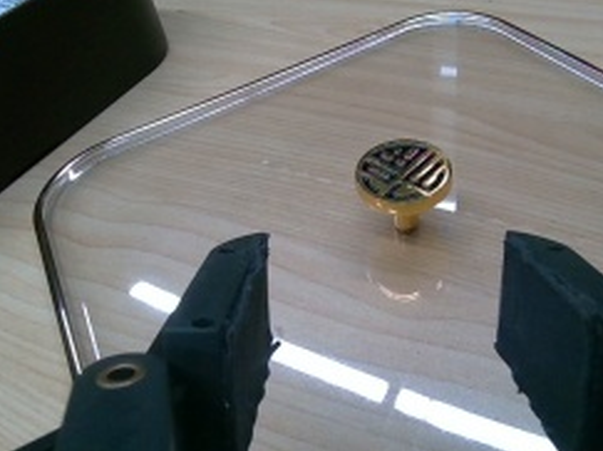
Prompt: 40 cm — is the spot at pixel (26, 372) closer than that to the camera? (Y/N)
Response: Y

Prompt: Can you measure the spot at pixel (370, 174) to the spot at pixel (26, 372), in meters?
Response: 0.135 m

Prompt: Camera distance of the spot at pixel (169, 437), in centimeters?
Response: 5.7 cm

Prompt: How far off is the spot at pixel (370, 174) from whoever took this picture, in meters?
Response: 0.184 m

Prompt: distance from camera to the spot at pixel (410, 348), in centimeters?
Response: 16.8 cm

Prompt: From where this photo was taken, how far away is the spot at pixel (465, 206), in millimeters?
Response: 205 mm

